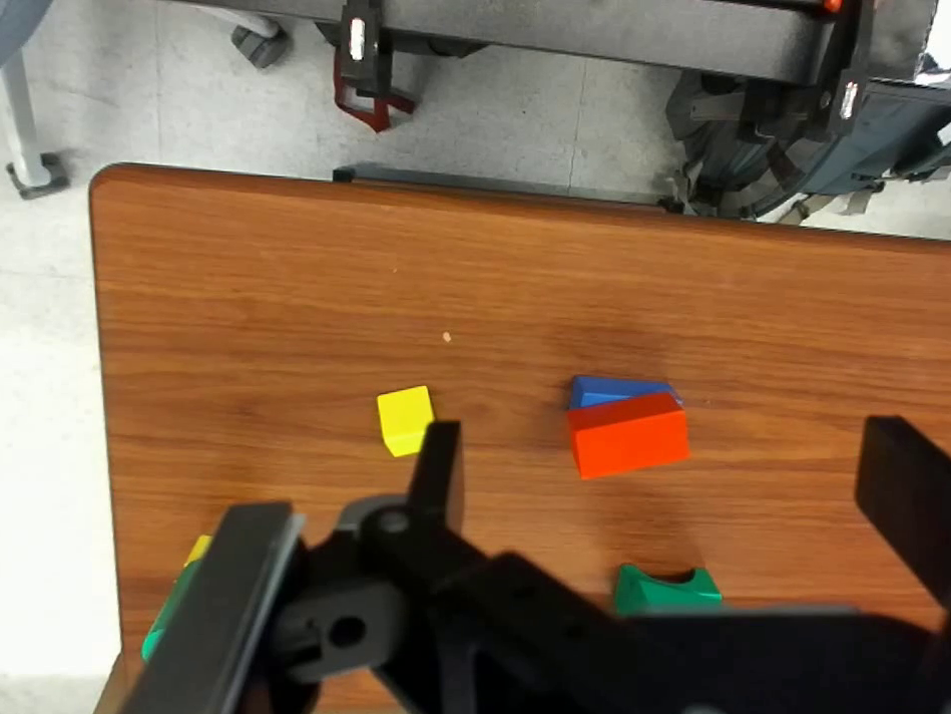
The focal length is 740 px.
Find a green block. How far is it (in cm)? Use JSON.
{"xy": [645, 595], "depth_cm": 45.8}
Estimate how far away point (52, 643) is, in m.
1.44
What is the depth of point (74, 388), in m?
1.28
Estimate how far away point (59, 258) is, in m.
1.21
